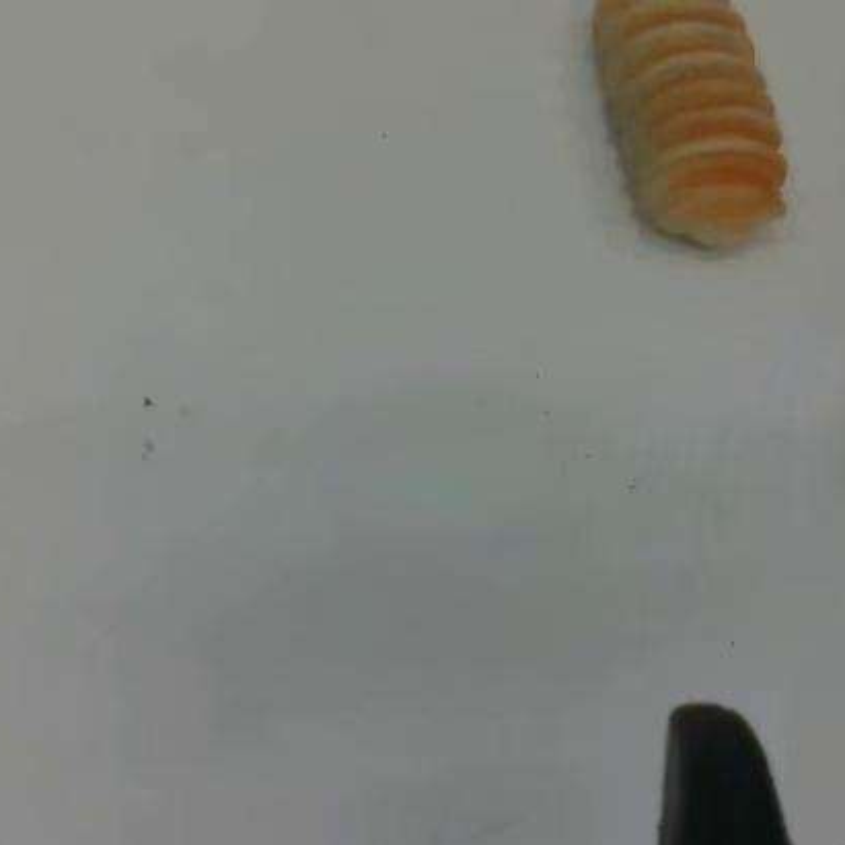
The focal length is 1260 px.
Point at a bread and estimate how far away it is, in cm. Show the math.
Position in the image: (691, 114)
Edge pixels: (617, 135), (768, 97)
Size in pixels = √((768 − 617)² + (135 − 97)²) = 156 px
True size ≈ 6.4 cm
Depth = focal length × true size / size in pixels = 1260 × 6.4 / 156 = 51.7 cm
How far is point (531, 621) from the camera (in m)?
0.453
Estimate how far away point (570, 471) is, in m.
0.481
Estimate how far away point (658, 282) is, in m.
0.520
